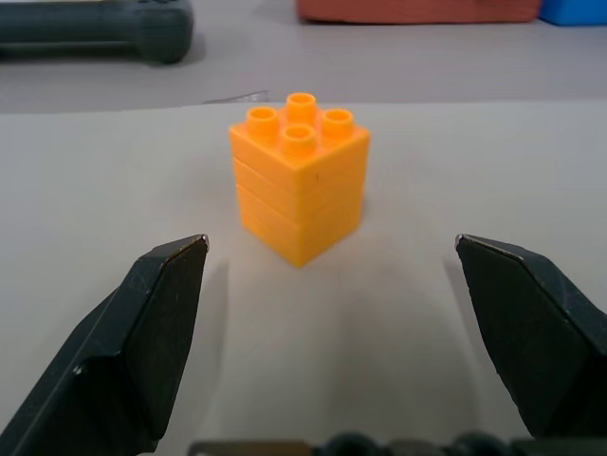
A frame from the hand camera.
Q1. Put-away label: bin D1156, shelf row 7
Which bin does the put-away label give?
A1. D1156

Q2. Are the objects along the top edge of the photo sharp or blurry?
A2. They are blurry.

Q3. How far off is pixel (587, 427) from whoever took this picture? In cm, please.
A3. 6.1 cm.

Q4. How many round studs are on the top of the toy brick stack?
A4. Four

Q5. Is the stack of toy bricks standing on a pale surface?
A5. Yes, it is.

